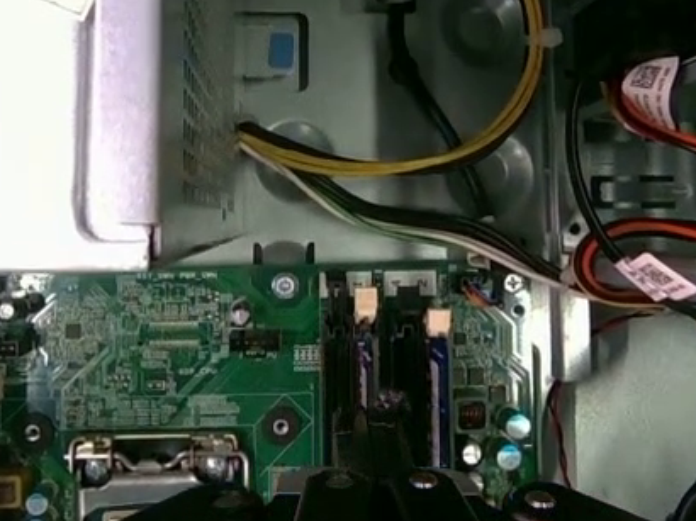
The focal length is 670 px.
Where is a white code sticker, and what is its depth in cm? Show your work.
Position in the image: (651, 82)
Opposite edges: (648, 118), (650, 59)
Size in pixels = √((650 − 648)² + (118 − 59)²) = 59 px
Real size ≈ 1.5 cm
Distance from the camera = focal length × real size / size in pixels = 670 × 1.5 / 59 = 17.0 cm
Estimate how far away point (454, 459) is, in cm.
20.0
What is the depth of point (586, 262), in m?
0.19
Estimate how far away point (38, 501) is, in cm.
19.4
